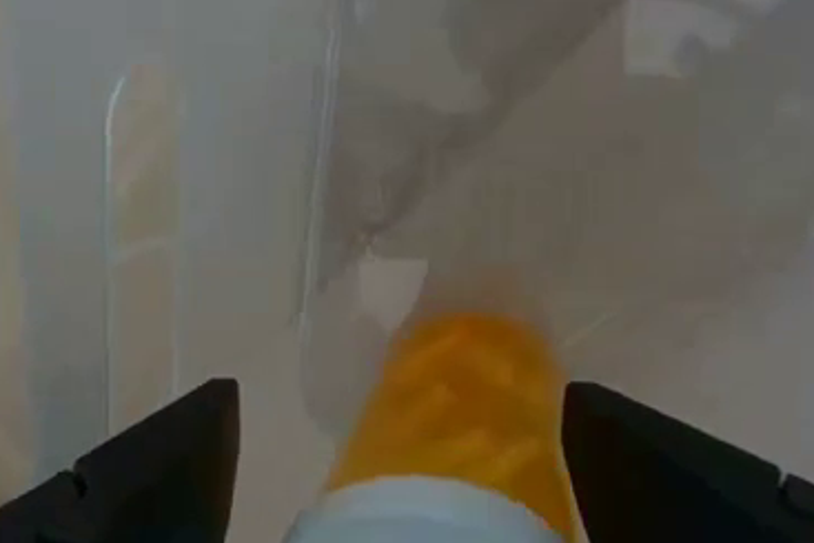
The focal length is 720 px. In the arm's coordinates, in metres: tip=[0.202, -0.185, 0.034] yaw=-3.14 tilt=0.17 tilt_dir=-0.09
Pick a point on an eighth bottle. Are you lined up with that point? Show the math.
Eighth bottle: at (449, 486)
Spot straight below the gripper: (410, 418)
Offset right in the picture ≈ 0.006 m
Offset up in the picture ≈ 0.001 m
Picture right, in the arm's axes = (cos(yaw), sin(yaw)) = (cos(-3.14), sin(-3.14)) = (-1.000, -0.002)
Picture up, in the arm's axes = (-sin(yaw), cos(yaw)) = (0.002, -1.000)
Move = offset right · picture right + offset up · picture up = 0.006 · (-1.000, -0.002) + 0.001 · (0.002, -1.000) = (-0.006, -0.001) m
Target = tip + move = (0.202, -0.185) + (-0.006, -0.001) = (0.196, -0.186) m
Distance to move = √((-0.006)² + (-0.001)²) = 0.006 m
Lined up (within 0.02 m)? 0.006 < 0.02, so yes
